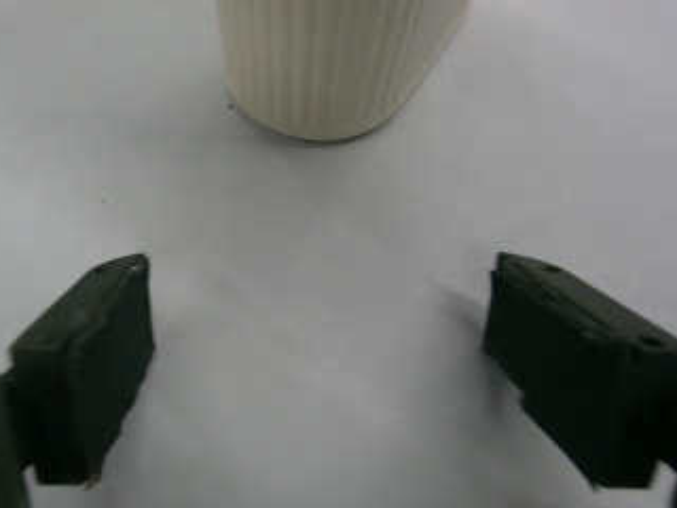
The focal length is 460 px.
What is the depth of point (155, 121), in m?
0.135
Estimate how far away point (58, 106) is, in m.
0.138
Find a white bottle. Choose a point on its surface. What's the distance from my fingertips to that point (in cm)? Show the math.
Where the fingertips would meet: at (314, 280), depth ≈ 11.2 cm
White bottle: at (331, 58), depth ≈ 10.5 cm
Ahead = object depth - fingertip depth = 10.5 - 11.2 = -0.7 cm
Right of the fingertips ≈ 0.3 cm
Down from the fingertips ≈ -5.1 cm
Straight-line distance = √(ahead² + right² + down²) = √((-0.7)² + 0.3² + (-5.1)²) = 5.2 cm
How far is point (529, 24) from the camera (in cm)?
15.0
